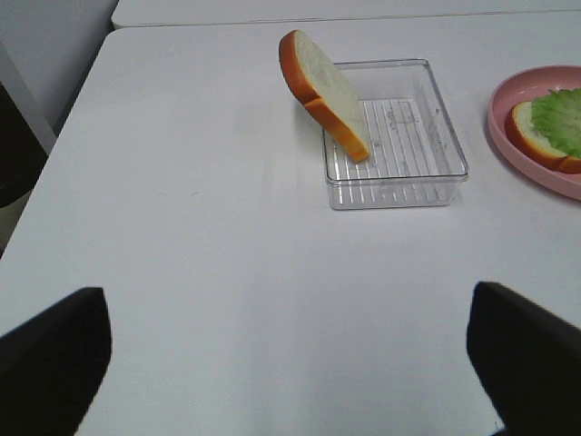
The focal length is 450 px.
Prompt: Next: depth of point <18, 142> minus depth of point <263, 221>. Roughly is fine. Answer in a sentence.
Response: It's 359 millimeters farther away.

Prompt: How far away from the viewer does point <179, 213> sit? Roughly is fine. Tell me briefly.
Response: Roughly 458 millimeters.

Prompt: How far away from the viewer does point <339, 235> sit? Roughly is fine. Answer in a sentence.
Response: It's about 434 millimeters away.

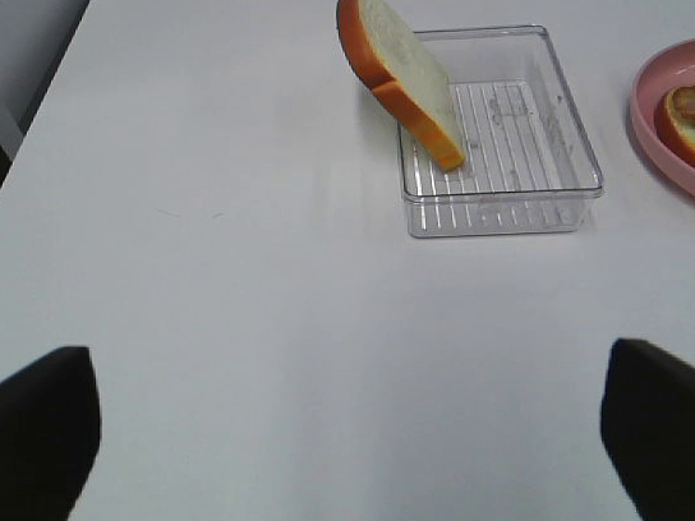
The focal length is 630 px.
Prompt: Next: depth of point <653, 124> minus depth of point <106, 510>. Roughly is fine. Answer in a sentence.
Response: It's 156 millimeters farther away.

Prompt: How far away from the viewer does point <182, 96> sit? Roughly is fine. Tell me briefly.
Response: Roughly 561 millimeters.

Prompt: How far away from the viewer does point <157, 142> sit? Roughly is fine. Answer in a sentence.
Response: It's about 526 millimeters away.

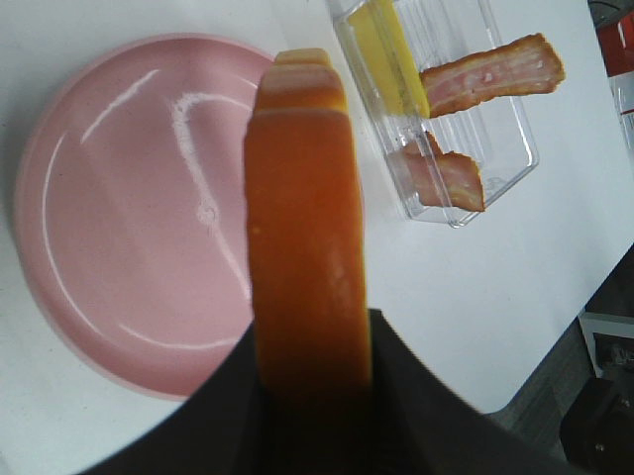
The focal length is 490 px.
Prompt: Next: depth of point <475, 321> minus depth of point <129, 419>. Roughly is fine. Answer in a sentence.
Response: It's 187 millimeters farther away.

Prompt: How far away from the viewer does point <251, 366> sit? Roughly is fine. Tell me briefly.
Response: Roughly 89 millimeters.

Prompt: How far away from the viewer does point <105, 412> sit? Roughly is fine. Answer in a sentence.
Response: It's about 267 millimeters away.

